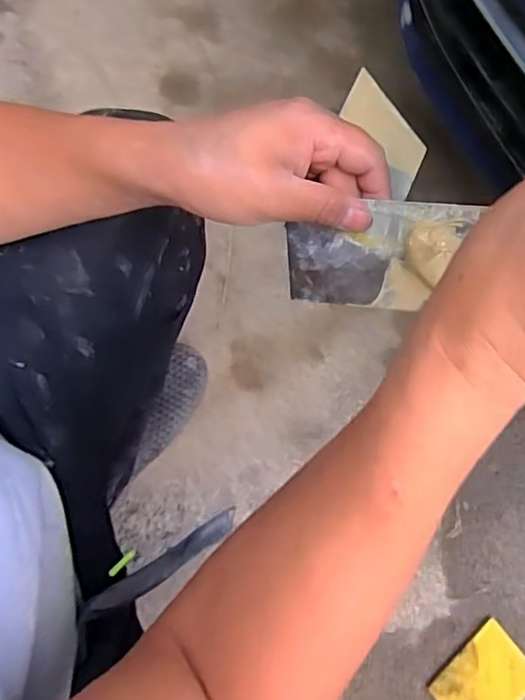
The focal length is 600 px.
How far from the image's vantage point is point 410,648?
2.353 feet

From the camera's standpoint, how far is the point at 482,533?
2.361 feet

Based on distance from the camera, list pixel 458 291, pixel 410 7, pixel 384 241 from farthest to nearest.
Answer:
pixel 410 7 > pixel 384 241 > pixel 458 291

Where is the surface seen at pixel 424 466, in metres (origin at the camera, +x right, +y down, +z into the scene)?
(0.073, 0.049, 0.265)

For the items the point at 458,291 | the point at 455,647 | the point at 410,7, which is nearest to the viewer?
the point at 458,291

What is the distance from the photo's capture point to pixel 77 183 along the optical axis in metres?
0.378

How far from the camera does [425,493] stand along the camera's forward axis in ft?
0.903

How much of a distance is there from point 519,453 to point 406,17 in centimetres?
52.8

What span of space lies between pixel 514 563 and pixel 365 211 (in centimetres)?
53.3

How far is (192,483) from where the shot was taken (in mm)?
803

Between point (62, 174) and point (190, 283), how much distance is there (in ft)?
0.567

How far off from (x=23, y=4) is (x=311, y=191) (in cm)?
90.1

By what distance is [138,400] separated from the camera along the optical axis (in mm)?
672

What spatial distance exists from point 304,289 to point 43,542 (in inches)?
8.27

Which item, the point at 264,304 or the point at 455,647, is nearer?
the point at 455,647

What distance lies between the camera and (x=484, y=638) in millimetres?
693

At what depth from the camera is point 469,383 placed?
0.806 ft

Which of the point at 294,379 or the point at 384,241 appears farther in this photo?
the point at 294,379

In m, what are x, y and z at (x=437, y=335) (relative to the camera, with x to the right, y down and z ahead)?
(0.075, -0.007, 0.247)

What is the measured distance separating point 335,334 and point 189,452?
0.754 feet

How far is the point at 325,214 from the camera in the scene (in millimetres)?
348

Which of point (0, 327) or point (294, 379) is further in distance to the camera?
point (294, 379)

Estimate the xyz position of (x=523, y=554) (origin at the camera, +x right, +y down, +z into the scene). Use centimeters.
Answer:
(30.9, 23.3, 70.6)
